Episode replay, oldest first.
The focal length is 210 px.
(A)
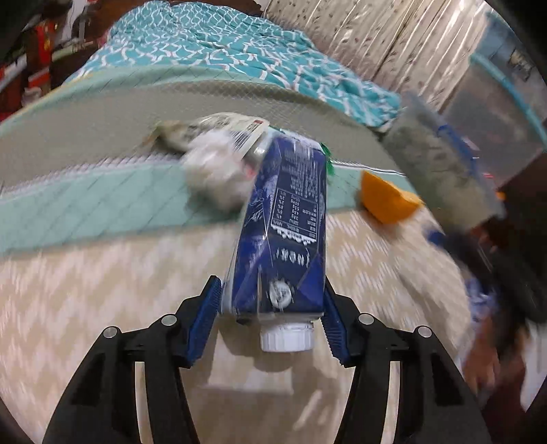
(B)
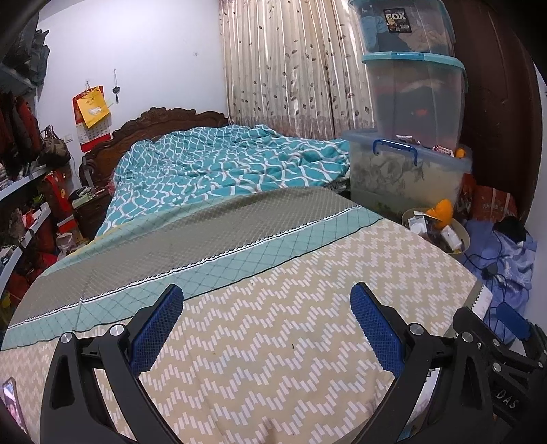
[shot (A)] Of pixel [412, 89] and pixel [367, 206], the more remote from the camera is pixel [412, 89].
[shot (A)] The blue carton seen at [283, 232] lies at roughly 104 mm from the camera.
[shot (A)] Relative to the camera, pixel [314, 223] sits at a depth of 111 mm.
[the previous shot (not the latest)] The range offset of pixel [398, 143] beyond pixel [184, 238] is 362 mm.
